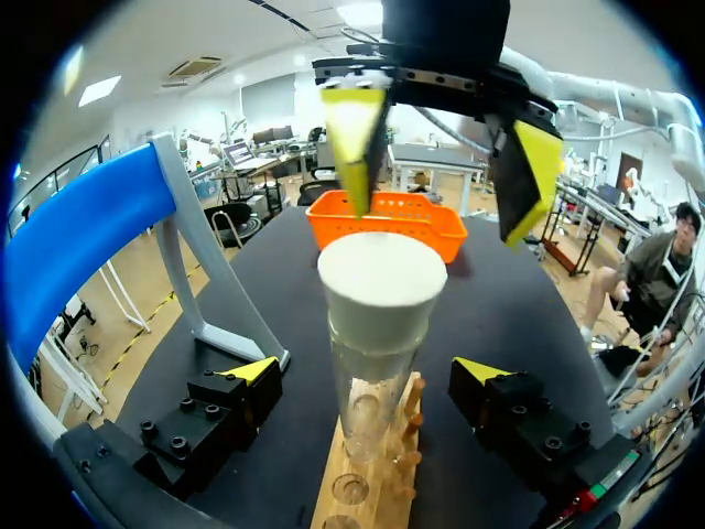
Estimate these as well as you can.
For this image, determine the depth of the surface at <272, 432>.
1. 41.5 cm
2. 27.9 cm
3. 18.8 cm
3

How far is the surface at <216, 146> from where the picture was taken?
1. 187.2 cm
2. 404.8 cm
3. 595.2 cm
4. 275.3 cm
1

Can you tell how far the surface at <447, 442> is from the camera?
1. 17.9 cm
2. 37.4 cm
1

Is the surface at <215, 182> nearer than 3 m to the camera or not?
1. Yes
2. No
2

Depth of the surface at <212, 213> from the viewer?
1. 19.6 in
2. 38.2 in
2

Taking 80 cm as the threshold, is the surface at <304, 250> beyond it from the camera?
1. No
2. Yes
1

